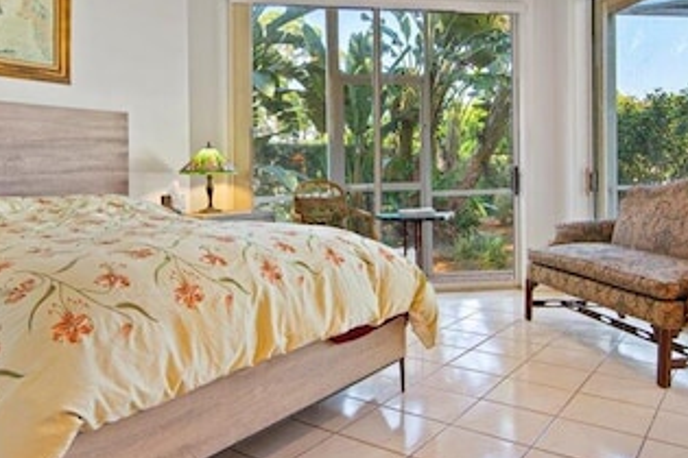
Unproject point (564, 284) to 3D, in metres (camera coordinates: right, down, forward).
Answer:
(1.22, 0.29, 3.26)

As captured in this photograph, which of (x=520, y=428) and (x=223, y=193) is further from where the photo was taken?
(x=223, y=193)

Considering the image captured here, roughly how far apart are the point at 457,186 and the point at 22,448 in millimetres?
4021

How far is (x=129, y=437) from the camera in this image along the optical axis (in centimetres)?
151

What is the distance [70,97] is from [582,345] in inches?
132

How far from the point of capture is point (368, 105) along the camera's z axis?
4602mm

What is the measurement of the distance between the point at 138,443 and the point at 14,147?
2.31m

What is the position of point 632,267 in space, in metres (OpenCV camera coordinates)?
(1.42, 0.17, 2.90)

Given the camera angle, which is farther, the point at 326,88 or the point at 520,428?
the point at 326,88

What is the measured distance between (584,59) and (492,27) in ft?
2.56

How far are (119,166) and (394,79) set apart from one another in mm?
2233

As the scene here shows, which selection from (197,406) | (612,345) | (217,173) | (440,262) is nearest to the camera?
(197,406)

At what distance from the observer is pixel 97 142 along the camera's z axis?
11.7ft

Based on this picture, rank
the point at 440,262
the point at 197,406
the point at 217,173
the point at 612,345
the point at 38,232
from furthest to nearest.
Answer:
the point at 440,262
the point at 217,173
the point at 612,345
the point at 38,232
the point at 197,406

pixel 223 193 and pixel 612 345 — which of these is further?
pixel 223 193

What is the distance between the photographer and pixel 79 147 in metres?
3.48

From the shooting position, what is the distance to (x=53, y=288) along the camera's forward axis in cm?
142

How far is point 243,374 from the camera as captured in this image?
72.3 inches

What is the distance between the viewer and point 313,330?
6.49ft

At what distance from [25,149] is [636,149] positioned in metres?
4.00

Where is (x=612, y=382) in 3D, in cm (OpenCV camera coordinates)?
(123, 69, 274)

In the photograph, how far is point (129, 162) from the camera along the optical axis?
151 inches

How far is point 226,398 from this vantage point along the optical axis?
1788mm
